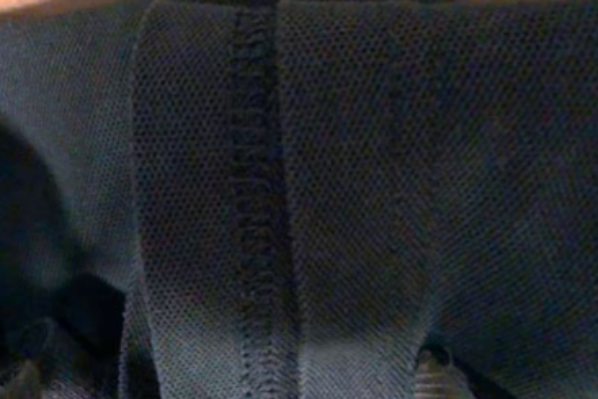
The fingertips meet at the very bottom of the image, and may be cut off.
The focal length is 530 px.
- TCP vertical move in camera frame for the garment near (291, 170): Up
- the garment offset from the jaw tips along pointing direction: 0.5 cm
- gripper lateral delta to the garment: Right: 1.1 cm
